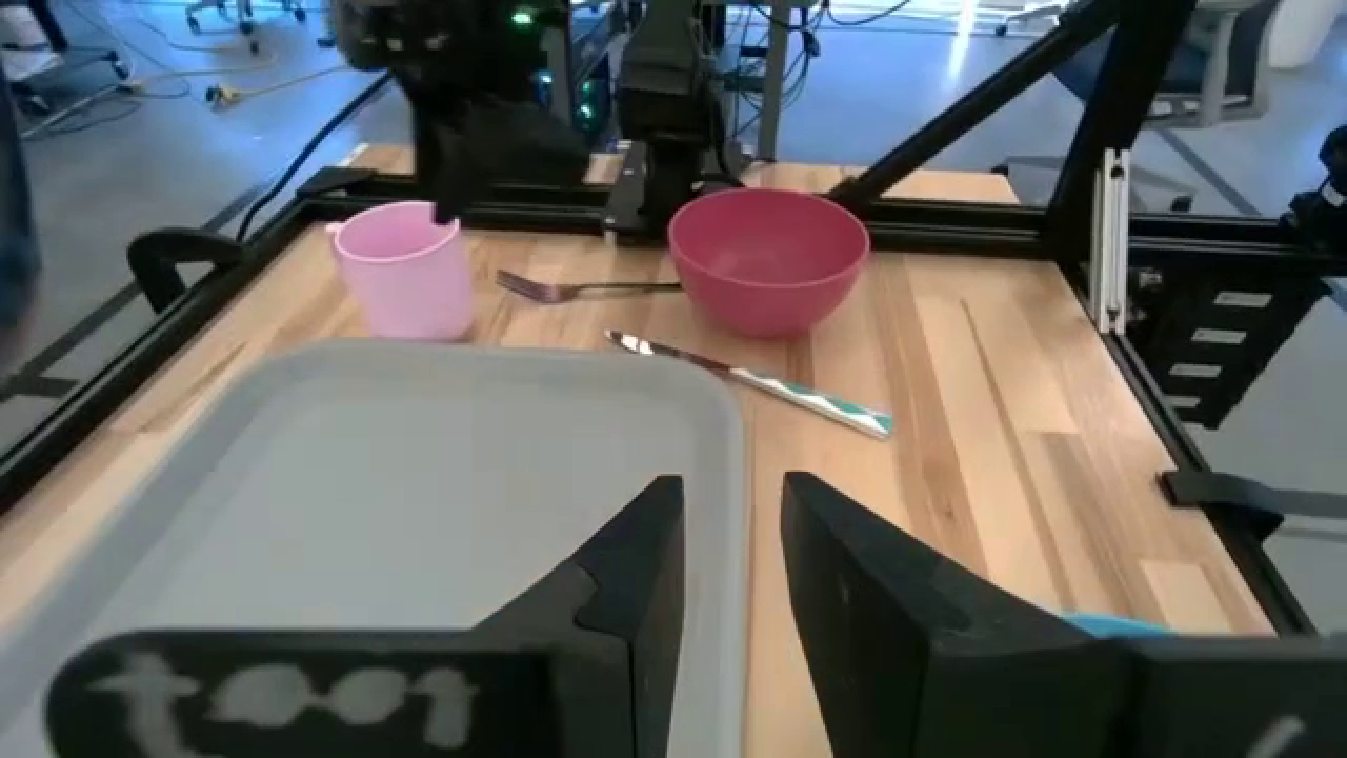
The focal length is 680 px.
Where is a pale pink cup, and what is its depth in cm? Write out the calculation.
Pixel: (424, 314)
Edges: (386, 204), (423, 338)
Size in the image = √((423 - 386)² + (338 - 204)²) = 139 px
True size ≈ 10.6 cm
Depth = focal length · true size / size in the image = 680 · 10.6 / 139 = 51.9 cm
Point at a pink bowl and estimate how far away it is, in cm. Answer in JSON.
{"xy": [769, 245], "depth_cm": 59.4}
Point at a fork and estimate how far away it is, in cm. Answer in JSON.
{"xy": [544, 293], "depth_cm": 58.8}
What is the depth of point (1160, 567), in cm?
38.8
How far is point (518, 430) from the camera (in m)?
0.46
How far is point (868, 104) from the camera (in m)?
3.31
